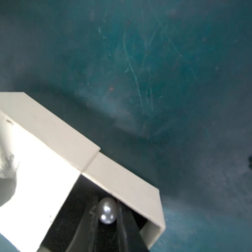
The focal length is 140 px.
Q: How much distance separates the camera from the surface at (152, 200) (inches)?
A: 3.6 inches
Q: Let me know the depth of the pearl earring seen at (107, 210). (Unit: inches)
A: 3.2 inches
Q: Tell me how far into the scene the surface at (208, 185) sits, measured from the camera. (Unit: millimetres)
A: 107 millimetres
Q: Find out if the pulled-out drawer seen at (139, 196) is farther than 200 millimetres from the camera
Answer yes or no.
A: No
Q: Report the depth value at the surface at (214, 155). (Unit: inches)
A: 4.1 inches
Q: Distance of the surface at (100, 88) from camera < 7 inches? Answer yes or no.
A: Yes
